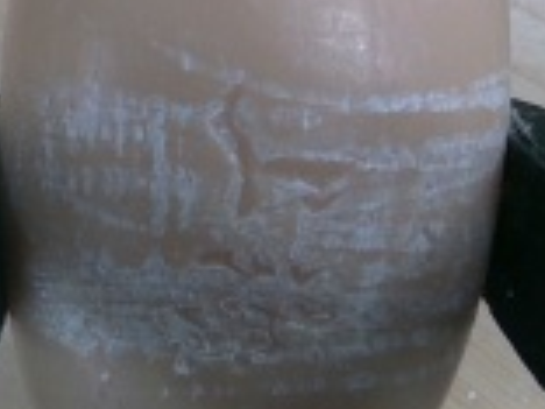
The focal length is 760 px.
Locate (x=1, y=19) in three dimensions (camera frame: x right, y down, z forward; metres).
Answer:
(-0.045, -0.030, 0.119)

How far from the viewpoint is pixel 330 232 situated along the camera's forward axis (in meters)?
0.071

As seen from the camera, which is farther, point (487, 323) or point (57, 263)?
point (487, 323)

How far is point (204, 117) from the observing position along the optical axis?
6.5 cm

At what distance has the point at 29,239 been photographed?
7.5 cm

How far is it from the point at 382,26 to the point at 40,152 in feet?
0.110

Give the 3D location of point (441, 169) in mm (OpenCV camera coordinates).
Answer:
(16, -3, 73)

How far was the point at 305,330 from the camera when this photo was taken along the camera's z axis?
0.246 ft

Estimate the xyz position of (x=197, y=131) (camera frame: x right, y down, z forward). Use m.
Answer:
(-0.007, -0.006, 0.066)

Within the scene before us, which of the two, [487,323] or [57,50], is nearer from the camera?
[57,50]

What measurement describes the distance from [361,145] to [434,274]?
0.017 m

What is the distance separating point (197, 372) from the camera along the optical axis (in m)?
0.076

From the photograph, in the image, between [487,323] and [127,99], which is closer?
[127,99]

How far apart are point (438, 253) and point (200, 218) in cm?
2.4

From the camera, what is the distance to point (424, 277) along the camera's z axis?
77 millimetres

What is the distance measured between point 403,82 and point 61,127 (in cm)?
3.1

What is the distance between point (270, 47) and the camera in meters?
0.063

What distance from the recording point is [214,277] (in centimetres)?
7.2

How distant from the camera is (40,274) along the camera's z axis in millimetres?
76
